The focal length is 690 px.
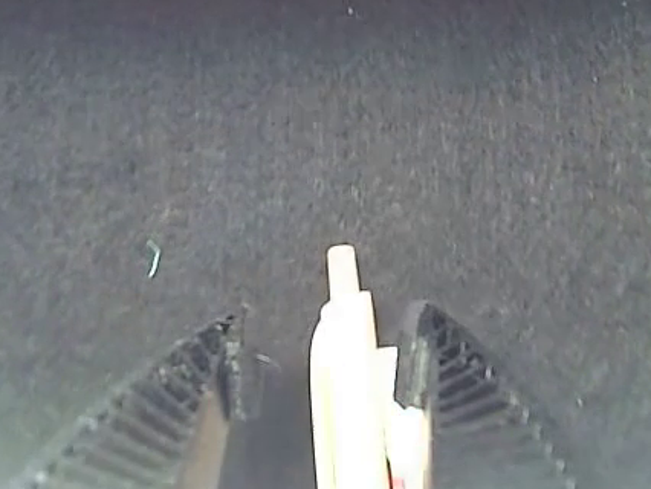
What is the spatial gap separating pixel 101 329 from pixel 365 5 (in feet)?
0.347

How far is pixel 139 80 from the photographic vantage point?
6.93 inches

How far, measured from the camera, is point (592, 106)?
0.172 m

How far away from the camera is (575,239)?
0.168m

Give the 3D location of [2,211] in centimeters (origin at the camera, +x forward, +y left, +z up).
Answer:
(17.3, 8.2, 0.8)

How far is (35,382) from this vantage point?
0.168m

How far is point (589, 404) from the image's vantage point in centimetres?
16.3

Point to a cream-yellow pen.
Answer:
(350,434)

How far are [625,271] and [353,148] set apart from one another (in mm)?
72

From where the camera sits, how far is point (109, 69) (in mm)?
176

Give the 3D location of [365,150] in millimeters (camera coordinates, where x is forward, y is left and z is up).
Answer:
(172, -10, 24)

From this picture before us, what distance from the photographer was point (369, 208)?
17.1 cm

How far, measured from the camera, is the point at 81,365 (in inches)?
6.61

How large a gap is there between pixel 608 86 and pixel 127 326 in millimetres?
133

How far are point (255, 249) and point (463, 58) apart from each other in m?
0.071
